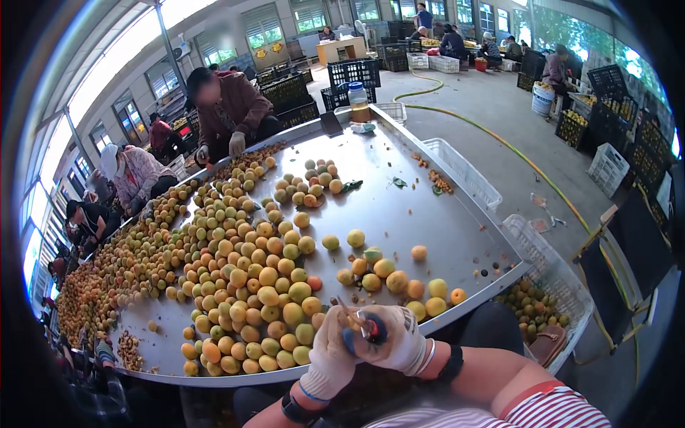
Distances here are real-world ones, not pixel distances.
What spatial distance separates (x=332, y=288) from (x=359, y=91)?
0.846m

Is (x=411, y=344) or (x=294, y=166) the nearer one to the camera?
(x=411, y=344)

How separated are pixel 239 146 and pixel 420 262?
937mm

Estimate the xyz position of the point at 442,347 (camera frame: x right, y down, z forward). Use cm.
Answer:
(13.0, 19.6, 26.0)

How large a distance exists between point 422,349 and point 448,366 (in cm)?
5.0

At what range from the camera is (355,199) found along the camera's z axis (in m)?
0.685

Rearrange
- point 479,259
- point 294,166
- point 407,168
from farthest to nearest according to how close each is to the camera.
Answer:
point 294,166 → point 407,168 → point 479,259

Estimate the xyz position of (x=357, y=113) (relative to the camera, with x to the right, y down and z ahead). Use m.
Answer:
(0.014, -0.497, 0.993)

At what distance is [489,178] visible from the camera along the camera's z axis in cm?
108.2

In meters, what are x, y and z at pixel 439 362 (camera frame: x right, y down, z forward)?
(0.120, 0.208, 0.240)

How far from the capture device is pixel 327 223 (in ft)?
2.121

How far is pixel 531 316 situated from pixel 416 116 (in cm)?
165.9

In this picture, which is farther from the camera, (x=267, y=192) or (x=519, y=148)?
(x=519, y=148)

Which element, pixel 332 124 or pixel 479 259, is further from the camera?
pixel 332 124

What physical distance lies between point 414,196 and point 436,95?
72.55 inches

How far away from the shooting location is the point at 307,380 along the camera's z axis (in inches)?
9.09

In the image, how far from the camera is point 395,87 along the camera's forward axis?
2209mm

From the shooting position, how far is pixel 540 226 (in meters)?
0.811

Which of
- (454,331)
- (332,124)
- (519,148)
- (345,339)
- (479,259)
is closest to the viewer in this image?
(345,339)

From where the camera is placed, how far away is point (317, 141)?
96.2 cm

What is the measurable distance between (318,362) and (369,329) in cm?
8.6

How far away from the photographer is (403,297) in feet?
1.470

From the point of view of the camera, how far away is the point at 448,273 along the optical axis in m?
0.463
